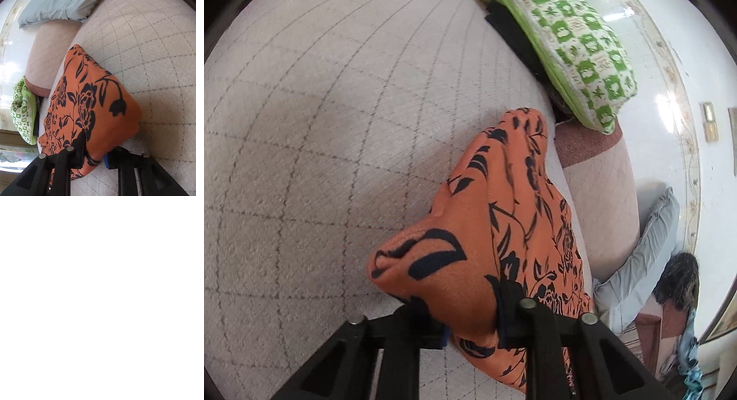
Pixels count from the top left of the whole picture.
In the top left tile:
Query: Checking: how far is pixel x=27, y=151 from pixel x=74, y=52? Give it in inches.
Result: 49.7 in
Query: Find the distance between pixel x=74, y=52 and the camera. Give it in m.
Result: 0.182 m
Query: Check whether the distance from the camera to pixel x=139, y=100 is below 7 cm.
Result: No
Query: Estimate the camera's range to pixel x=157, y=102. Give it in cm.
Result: 7.7 cm
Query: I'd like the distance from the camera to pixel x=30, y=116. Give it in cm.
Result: 46.5 cm
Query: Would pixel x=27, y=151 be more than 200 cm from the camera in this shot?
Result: No
